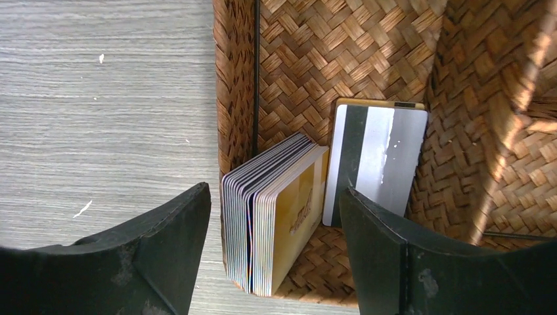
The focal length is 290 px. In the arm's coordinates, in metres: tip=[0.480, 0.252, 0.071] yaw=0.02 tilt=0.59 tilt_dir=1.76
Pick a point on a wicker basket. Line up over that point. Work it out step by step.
Wicker basket: pixel (335, 48)
Where the gripper would land: (274, 190)
Error right in the image ≈ 0.030 m
Error up in the image ≈ 0.073 m
Image right, in the arm's axes = (cos(yaw), sin(yaw)) = (cos(0.02), sin(0.02)) = (1.000, 0.020)
Image up, in the arm's axes = (-sin(yaw), cos(yaw)) = (-0.020, 1.000)
Move = error right × image right + error up × image up = 0.030 × (1.000, 0.020) + 0.073 × (-0.020, 1.000) = (0.029, 0.074) m
New position = tip + move = (0.480, 0.252) + (0.029, 0.074) = (0.509, 0.326) m
Distance to move = √(0.029² + 0.074²) = 0.079 m
Lined up before the move (within 0.02 m)? 0.079 ≥ 0.02, so no
